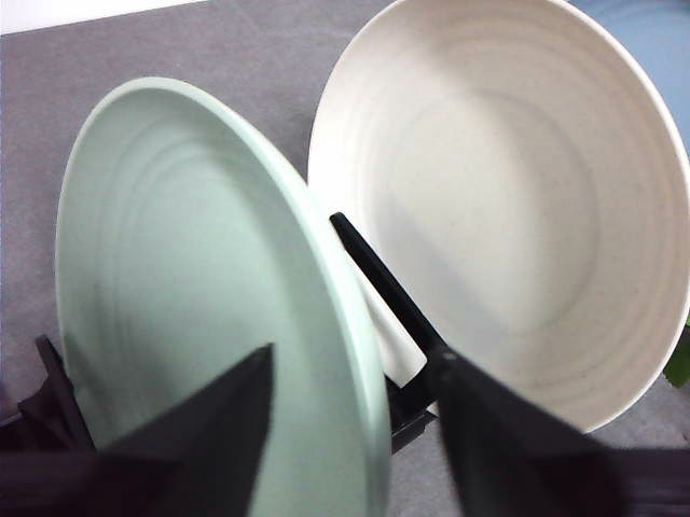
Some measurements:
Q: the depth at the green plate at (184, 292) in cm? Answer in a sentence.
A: Its depth is about 20.7 cm.
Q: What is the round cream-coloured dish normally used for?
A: It is normally used for holding or serving food.
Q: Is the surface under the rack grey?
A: Yes, it is grey.
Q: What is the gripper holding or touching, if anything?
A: The pale green dish, it seems
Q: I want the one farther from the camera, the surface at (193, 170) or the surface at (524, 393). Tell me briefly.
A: Probably the surface at (524, 393).
